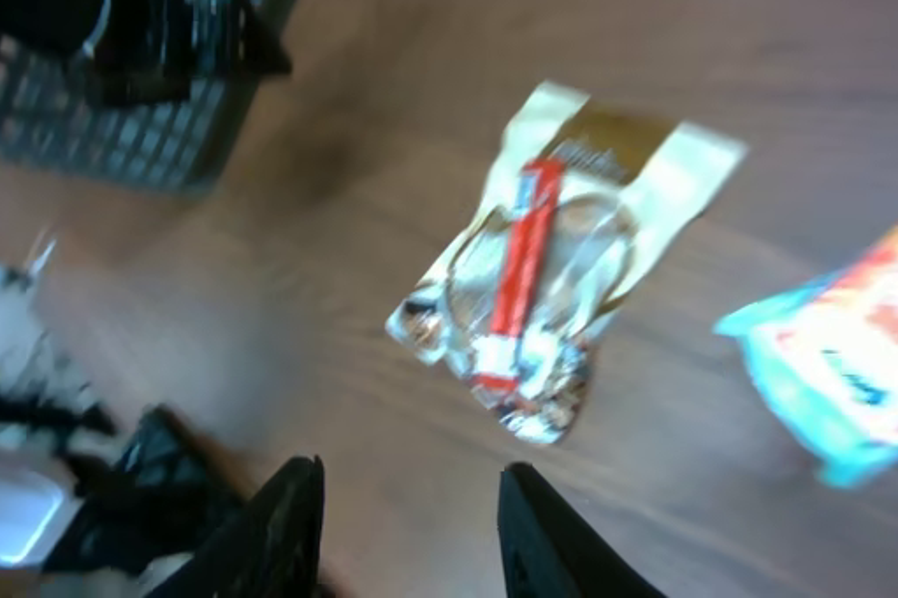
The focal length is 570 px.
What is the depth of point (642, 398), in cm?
35.7
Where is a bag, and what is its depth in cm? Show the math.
Position in the image: (550, 254)
Endpoints: (469, 384), (642, 115)
Apparent span = √((642 − 469)² + (384 − 115)²) = 320 px
Actual span ≈ 22.2 cm
Depth = focal length × actual span ÷ apparent span = 570 × 22.2 ÷ 320 = 39.5 cm
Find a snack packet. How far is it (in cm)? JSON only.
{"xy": [895, 333], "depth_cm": 19.5}
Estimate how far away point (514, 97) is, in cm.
45.7
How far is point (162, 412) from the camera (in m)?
0.616
